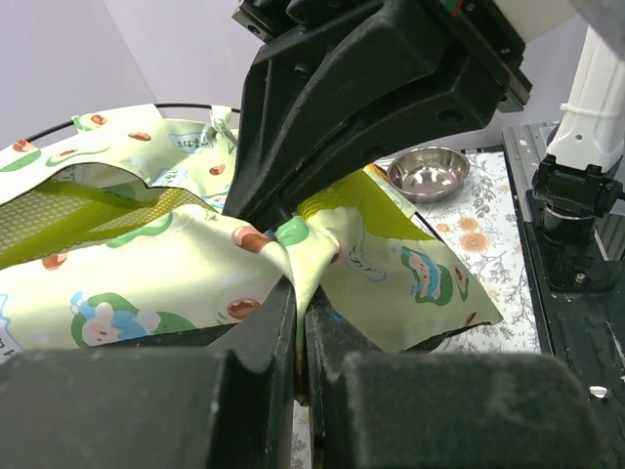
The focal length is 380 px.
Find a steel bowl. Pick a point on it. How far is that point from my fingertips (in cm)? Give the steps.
Where the fingertips would meet: pixel (301, 284), depth ≈ 14.9 cm
Steel bowl: pixel (426, 175), depth ≈ 71.6 cm
Forward = object depth − fingertip depth = 71.6 − 14.9 = 56.7 cm
Right of the fingertips ≈ 22.9 cm
Down from the fingertips ≈ -13.5 cm
Straight-line distance = √(forward² + right² + down²) = √(56.7² + 22.9² + (-13.5)²) = 62.6 cm
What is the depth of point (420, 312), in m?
0.224
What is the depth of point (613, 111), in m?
0.386
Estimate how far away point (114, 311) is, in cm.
17.6
